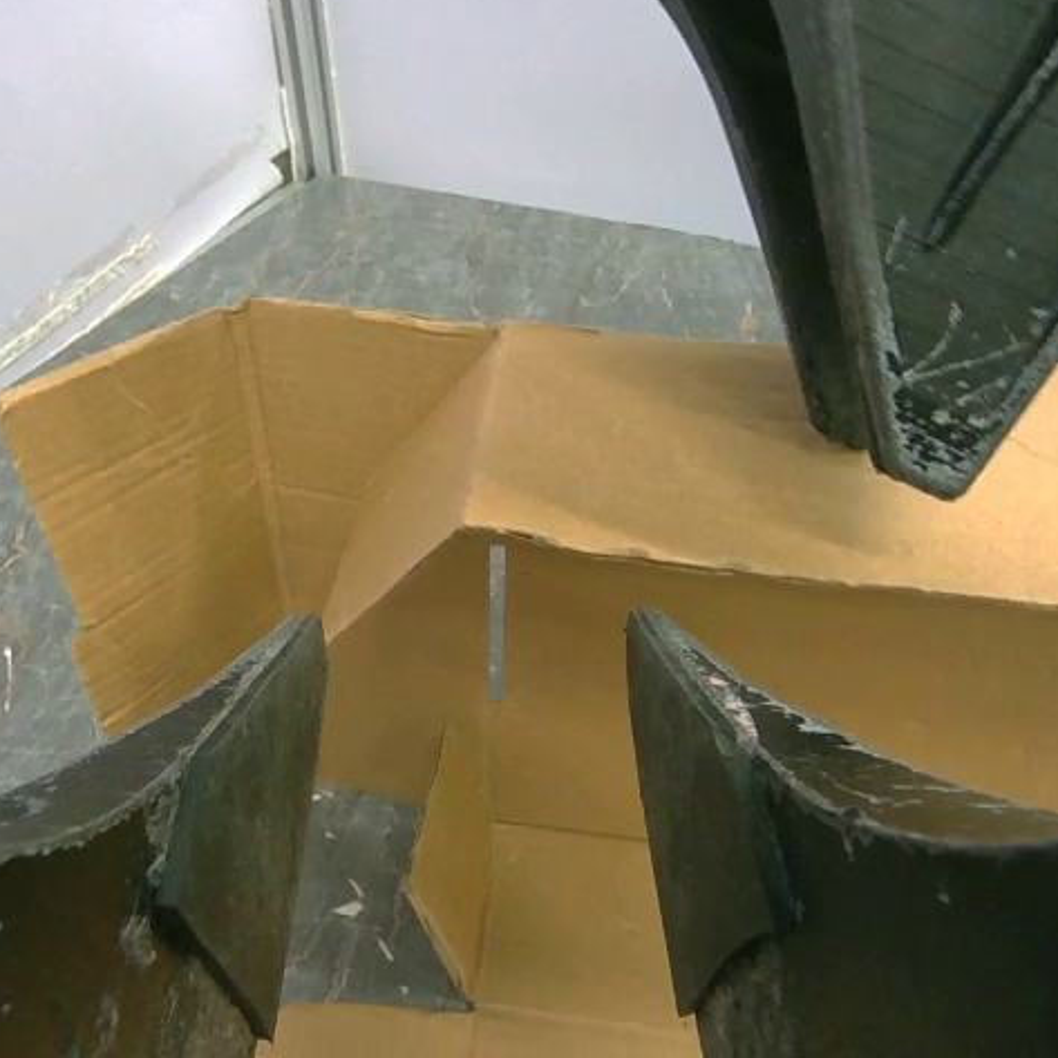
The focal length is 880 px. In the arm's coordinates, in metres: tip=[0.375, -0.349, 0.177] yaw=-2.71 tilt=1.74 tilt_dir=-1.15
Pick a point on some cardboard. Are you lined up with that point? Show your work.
Cardboard: at (253, 464)
Where the gripper would land if it went straight down: (501, 1002)
Gap right in the image ≈ -0.058 m
Gap up in the image ≈ 0.083 m
Image right, in the arm's axes = (cos(yaw), sin(yaw)) = (cos(-2.71), sin(-2.71)) = (-0.908, -0.418)
Image up, in the arm's axes = (-sin(yaw), cos(yaw)) = (0.418, -0.908)
Move = gap right * image right + gap up * image up = -0.058 * (-0.908, -0.418) + 0.083 * (0.418, -0.908) = (0.087, -0.051) m
New position = tip + move = (0.375, -0.349) + (0.087, -0.051) = (0.462, -0.400) m
Distance to move = sqrt(0.087^2 + (-0.051)^2) = 0.101 m
Lined up (within 0.02 m)? 0.101 >= 0.02, so no
